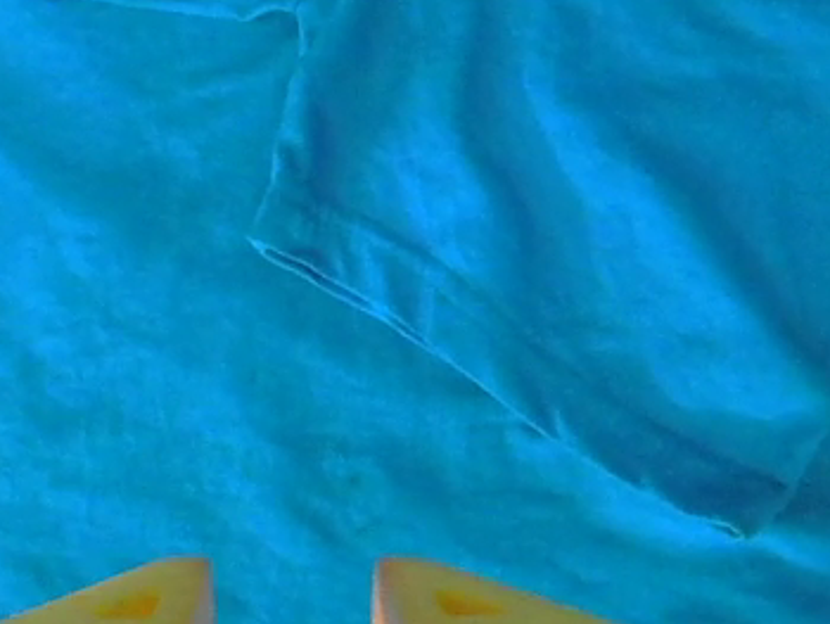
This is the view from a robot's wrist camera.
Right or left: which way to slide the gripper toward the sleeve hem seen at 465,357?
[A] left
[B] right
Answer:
[B]
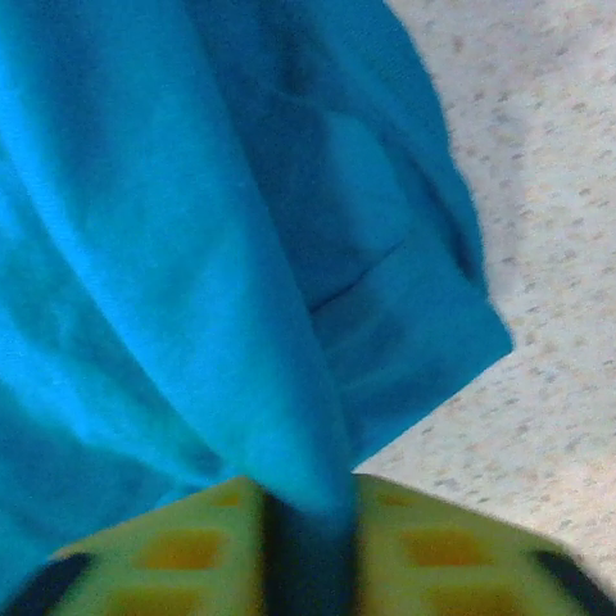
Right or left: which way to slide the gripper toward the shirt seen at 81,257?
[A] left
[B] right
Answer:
[A]
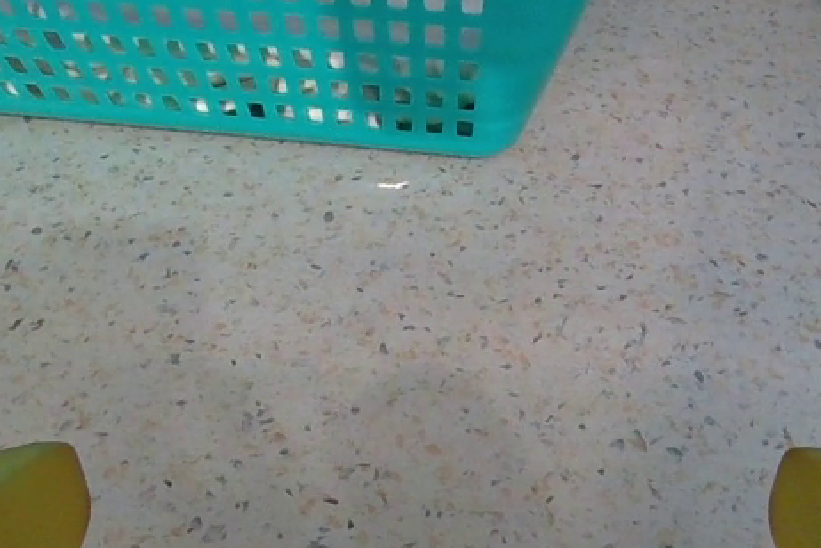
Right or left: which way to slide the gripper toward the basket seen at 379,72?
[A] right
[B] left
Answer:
[B]
